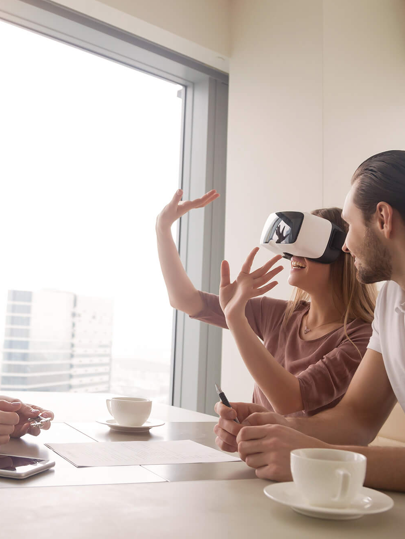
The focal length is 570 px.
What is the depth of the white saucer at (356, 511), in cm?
73.7
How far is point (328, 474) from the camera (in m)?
0.719
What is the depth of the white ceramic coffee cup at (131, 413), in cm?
130.3
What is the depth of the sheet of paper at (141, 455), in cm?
106.2
